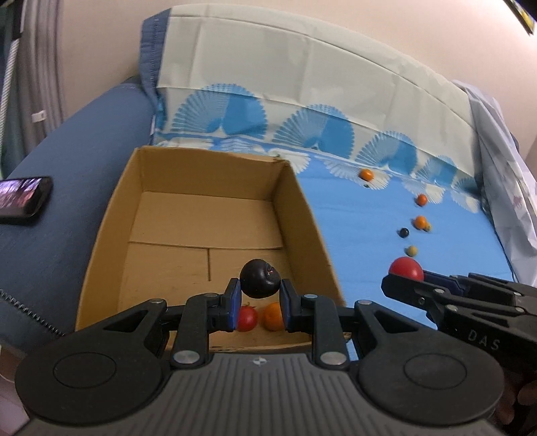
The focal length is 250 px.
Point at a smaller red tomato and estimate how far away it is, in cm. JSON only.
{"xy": [247, 319], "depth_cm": 30.9}
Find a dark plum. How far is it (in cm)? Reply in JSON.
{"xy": [259, 279], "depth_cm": 14.6}
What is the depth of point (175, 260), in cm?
37.5
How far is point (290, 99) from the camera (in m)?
0.65
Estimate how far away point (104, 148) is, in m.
0.37
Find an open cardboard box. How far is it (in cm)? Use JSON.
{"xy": [101, 235], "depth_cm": 25.2}
